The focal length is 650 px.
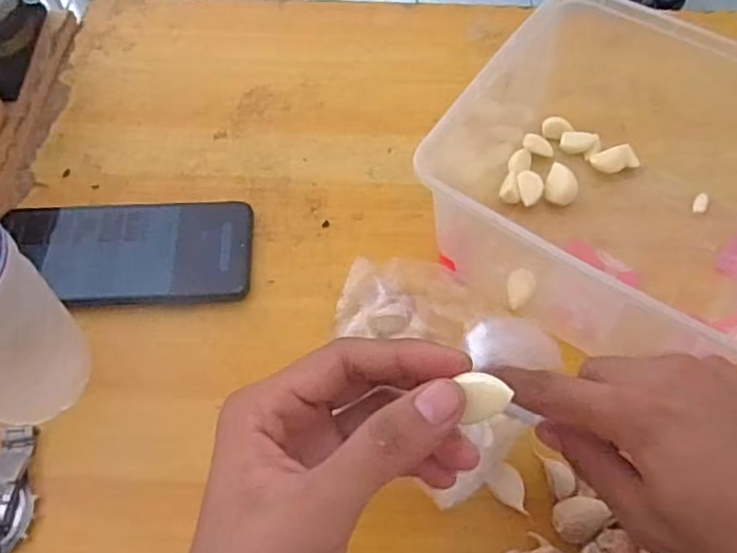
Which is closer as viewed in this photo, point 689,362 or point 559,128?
point 689,362

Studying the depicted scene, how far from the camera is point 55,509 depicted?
34.5 cm

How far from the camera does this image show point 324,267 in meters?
0.42

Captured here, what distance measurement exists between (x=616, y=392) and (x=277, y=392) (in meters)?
0.13

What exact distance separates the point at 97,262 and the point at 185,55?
0.20 m

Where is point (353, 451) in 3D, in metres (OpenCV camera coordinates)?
(-0.005, 0.057, 0.217)

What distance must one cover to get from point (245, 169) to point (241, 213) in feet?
0.15

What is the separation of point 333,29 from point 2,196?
0.933ft

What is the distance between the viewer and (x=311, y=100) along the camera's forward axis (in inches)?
19.54

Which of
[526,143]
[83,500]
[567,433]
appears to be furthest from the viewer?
[526,143]

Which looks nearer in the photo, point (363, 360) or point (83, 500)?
point (363, 360)

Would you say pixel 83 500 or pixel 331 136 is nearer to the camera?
pixel 83 500

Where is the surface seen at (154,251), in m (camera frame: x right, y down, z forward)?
(-0.137, -0.016, 0.415)

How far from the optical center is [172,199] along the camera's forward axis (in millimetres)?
442

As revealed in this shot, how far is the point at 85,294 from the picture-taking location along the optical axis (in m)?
0.40

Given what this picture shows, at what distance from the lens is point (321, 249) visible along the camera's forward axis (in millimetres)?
429

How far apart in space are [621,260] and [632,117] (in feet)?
0.43

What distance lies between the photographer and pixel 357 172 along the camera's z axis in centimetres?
46.0

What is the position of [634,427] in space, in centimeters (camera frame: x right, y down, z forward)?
(9.8, 5.5, 24.5)

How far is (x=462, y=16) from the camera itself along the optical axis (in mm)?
560

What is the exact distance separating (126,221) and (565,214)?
29.3 centimetres

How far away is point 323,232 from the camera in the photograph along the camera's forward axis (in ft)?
1.43

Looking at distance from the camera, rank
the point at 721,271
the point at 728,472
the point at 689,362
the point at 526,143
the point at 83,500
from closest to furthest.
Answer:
1. the point at 728,472
2. the point at 689,362
3. the point at 83,500
4. the point at 721,271
5. the point at 526,143
